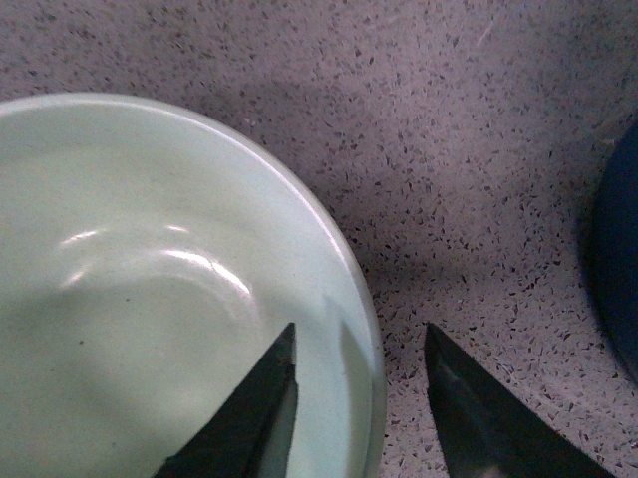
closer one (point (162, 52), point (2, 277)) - point (2, 277)
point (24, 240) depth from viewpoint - 10.9 cm
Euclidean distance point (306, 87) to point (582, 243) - 11.7 cm
